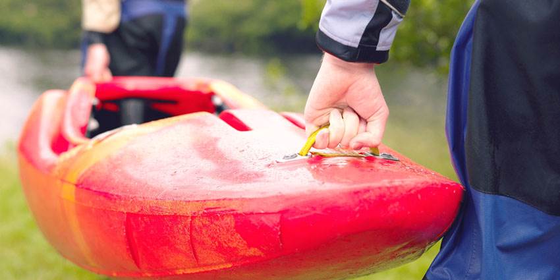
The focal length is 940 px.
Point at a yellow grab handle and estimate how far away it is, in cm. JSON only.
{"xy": [313, 138], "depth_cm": 121.9}
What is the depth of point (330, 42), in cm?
114.2
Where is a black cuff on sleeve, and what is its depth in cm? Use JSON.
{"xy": [350, 51], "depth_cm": 113.1}
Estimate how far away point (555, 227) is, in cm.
103.6
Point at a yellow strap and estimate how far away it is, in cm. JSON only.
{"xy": [324, 154], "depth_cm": 122.3}
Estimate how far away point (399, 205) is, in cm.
111.6
